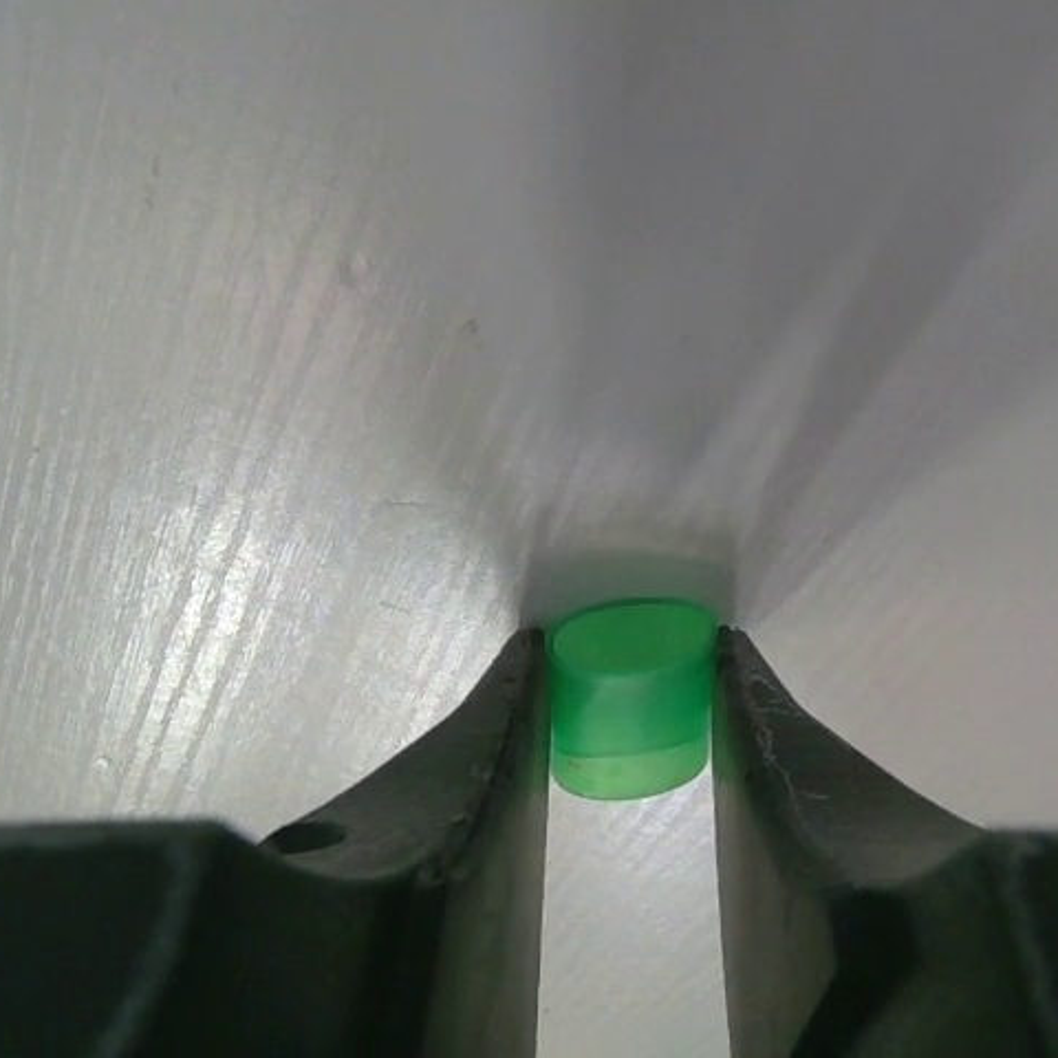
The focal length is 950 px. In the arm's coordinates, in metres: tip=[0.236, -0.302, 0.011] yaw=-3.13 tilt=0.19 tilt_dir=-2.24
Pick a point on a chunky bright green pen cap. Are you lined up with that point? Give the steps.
Chunky bright green pen cap: at (629, 649)
Where the gripper would land: (634, 644)
Gap right in the picture ≈ -0.001 m
Gap up in the picture ≈ 0.008 m
Picture right, in the arm's axes = (cos(yaw), sin(yaw)) = (cos(-3.13), sin(-3.13)) = (-1.000, -0.012)
Picture up, in the arm's axes = (-sin(yaw), cos(yaw)) = (0.012, -1.000)
Move = gap right * picture right + gap up * picture up = -0.001 * (-1.000, -0.012) + 0.008 * (0.012, -1.000) = (0.001, -0.008) m
New position = tip + move = (0.236, -0.302) + (0.001, -0.008) = (0.237, -0.310) m
Distance to move = sqrt(0.001^2 + (-0.008)^2) = 0.008 m
Lined up (within 0.02 m)? 0.008 < 0.02, so yes
